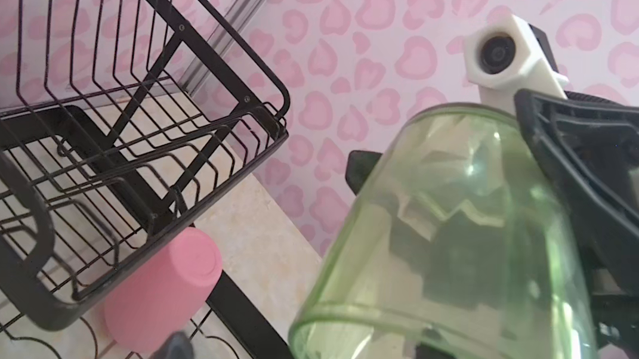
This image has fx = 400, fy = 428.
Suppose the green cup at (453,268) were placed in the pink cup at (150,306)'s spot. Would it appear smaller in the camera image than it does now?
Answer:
yes
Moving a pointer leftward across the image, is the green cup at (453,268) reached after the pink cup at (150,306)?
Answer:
no
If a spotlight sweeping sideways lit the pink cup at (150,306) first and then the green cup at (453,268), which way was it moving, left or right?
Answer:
right
